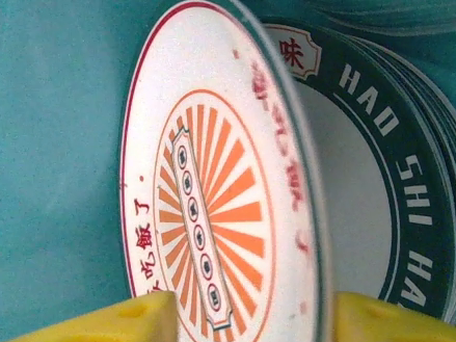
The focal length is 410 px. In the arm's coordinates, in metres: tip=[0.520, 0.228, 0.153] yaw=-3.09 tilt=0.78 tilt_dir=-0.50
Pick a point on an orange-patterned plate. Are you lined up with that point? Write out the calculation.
Orange-patterned plate: pixel (222, 207)
Going straight down, the gripper lands at: (390, 234)
Gap right in the picture ≈ -0.035 m
Gap up in the picture ≈ 0.015 m
Picture right, in the arm's axes = (cos(yaw), sin(yaw)) = (cos(-3.09), sin(-3.09)) = (-0.999, -0.052)
Picture up, in the arm's axes = (-sin(yaw), cos(yaw)) = (0.052, -0.999)
Move = gap right × picture right + gap up × picture up = -0.035 × (-0.999, -0.052) + 0.015 × (0.052, -0.999) = (0.036, -0.013) m
Goal = tip + move = (0.520, 0.228) + (0.036, -0.013) = (0.556, 0.215) m
Distance to move = √(0.036² + (-0.013)²) = 0.038 m
Lined up (within 0.02 m)? 0.038 ≥ 0.02, so no
